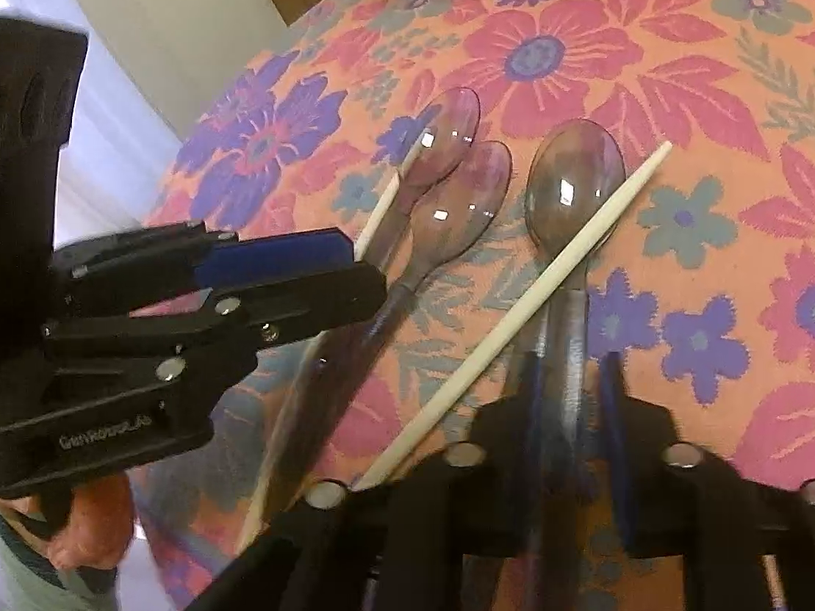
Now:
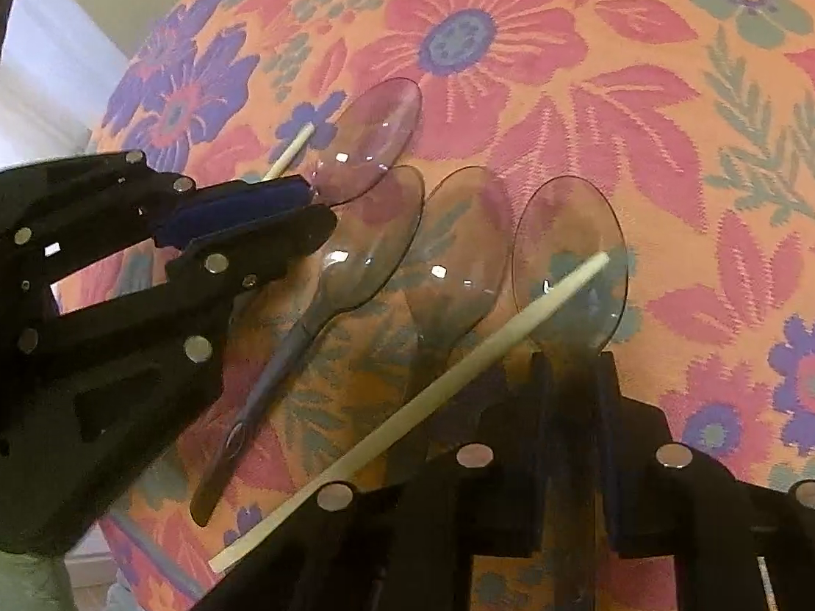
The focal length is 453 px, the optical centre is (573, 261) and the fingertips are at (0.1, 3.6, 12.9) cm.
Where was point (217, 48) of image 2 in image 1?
[299, 93]
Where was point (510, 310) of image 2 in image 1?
[623, 234]
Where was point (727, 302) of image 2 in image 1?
[803, 206]
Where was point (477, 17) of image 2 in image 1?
[546, 40]
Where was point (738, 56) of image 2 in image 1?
[761, 43]
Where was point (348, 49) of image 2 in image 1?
[436, 75]
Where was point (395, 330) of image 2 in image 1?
[519, 268]
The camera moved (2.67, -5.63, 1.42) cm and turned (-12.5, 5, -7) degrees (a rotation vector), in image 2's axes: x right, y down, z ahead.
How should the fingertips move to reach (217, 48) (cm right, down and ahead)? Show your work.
Same point in image 1: (299, 93)
Lens distortion: too large to triangulate
Depth by eye: about 18.0 cm
Right of the camera: about -20.7 cm
Down from the camera: about -12.4 cm
Offset = (right, down, depth) - fingertips = (-20.7, -12.4, 18.0) - (0.1, 3.6, 12.9) = (-20.8, -16.0, 5.1) cm
Between the fingers? no
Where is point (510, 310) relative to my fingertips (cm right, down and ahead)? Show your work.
Same point in image 1: (623, 234)
Lens distortion: small
Corrected for the turn = (623, 234) rotated by (12.5, -5, 7) degrees = (593, 137)
Disparity in y = 137 - 310 = -173 px
Pixels from centre = 137 - 261 = -124 px
Depth = (focal length * move down - pixels from centre * move ahead) / disparity = (453 * (-5.63) - (-124) * 1.42) / (-173) = (-2550.39 - (-176.08)) / (-173) = -2374.31 / (-173) = 13.7 cm
Right of the camera = (x - centre x) * depth / focal length = (510 - 573) * 13.7 / 453 = -1.9 cm
Down from the camera = (y - centre y) * depth / focal length = (310 - 261) * 13.7 / 453 = 1.5 cm
Offset = (right, down, depth) - fingertips = (-1.9, 1.5, 13.7) - (0.1, 3.6, 12.9) = (-2.0, -2.1, 0.8) cm
Between the fingers? no
